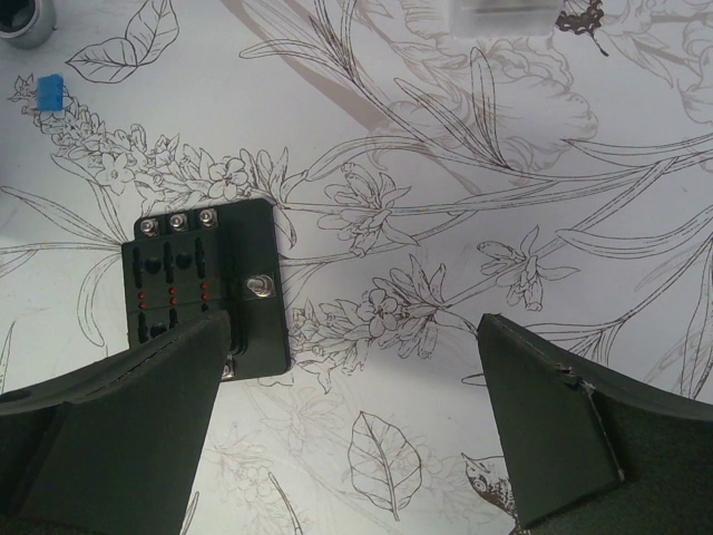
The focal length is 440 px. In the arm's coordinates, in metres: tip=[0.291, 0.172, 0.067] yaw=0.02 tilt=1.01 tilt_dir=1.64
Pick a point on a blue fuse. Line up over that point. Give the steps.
Blue fuse: pixel (50, 86)
Spot straight below the gripper: (359, 324)
Offset right in the picture ≈ -0.167 m
Offset up in the picture ≈ 0.126 m
Picture right, in the arm's axes = (cos(yaw), sin(yaw)) = (cos(0.02), sin(0.02)) = (1.000, 0.020)
Picture up, in the arm's axes = (-sin(yaw), cos(yaw)) = (-0.020, 1.000)
Move = offset right × picture right + offset up × picture up = -0.167 × (1.000, 0.020) + 0.126 × (-0.020, 1.000) = (-0.170, 0.123) m
Goal = tip + move = (0.291, 0.172) + (-0.170, 0.123) = (0.121, 0.295) m
Distance to move = √((-0.170)² + 0.123²) = 0.210 m
Lined up to begin with (within 0.02 m)? 0.210 ≥ 0.02, so no
